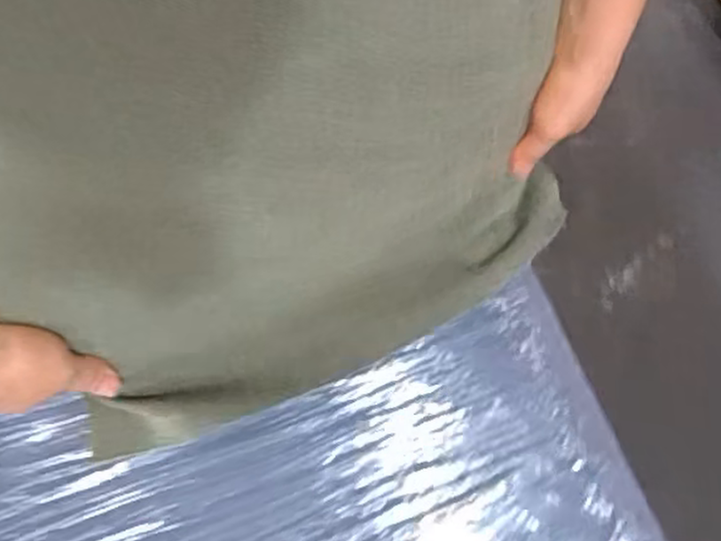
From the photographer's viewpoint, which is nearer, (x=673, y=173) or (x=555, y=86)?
(x=555, y=86)

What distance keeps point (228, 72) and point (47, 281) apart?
0.189 m

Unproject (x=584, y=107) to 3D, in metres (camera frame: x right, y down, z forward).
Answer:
(0.172, -0.126, 0.520)

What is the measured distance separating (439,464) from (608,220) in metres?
0.874

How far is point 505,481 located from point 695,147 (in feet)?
3.383

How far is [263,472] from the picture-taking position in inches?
22.35

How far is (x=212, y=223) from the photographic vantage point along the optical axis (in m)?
0.449

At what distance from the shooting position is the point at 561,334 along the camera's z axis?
61.0cm

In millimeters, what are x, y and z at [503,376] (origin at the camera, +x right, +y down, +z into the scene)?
(117, 83, 596)

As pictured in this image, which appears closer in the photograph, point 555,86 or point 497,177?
point 555,86

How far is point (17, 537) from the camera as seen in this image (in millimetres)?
562

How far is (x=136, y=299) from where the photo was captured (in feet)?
1.604

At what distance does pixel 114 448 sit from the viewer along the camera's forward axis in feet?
1.887

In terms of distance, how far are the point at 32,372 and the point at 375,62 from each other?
0.297 meters

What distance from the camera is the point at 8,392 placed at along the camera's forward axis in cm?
45.6

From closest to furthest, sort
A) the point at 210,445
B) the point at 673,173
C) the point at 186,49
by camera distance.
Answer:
1. the point at 186,49
2. the point at 210,445
3. the point at 673,173

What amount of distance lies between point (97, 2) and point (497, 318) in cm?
42.0

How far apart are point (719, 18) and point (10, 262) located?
142.2 cm

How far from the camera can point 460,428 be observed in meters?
0.585

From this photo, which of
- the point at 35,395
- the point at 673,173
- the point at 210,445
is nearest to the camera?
the point at 35,395

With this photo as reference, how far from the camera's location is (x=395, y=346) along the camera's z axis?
584 millimetres

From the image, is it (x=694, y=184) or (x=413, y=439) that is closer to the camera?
(x=413, y=439)

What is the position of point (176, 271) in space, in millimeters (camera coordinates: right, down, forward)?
(-125, -1, 476)
